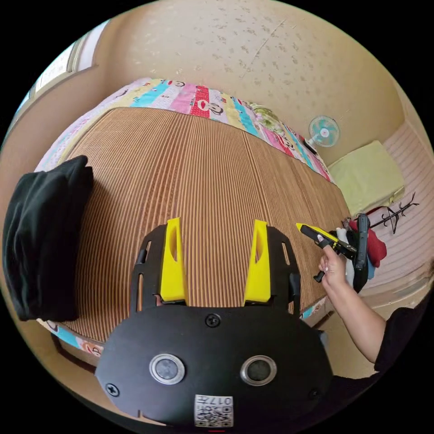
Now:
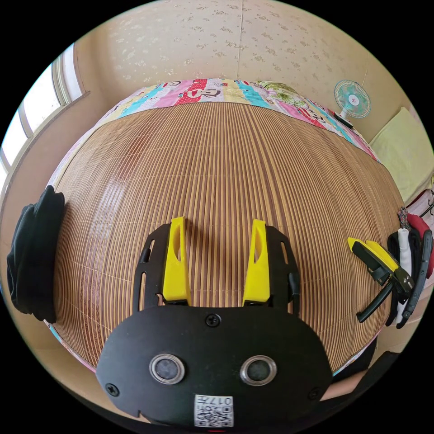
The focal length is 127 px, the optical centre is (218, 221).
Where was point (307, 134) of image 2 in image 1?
[279, 162]
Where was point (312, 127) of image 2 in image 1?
[283, 154]
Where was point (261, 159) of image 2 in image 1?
[255, 179]
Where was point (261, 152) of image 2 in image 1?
[255, 175]
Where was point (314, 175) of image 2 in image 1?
[281, 192]
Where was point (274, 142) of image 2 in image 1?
[260, 168]
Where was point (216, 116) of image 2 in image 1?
[225, 138]
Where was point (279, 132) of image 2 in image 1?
[263, 160]
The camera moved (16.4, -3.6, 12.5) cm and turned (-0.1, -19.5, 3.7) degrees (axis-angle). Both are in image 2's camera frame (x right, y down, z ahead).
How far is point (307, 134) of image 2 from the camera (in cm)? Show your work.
Match in image 1: (279, 162)
Lens distortion: too large to triangulate
Estimated depth ≈ 30.8 cm
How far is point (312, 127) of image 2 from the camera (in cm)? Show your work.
Match in image 1: (283, 154)
Lens distortion: too large to triangulate
Estimated depth ≈ 34.9 cm
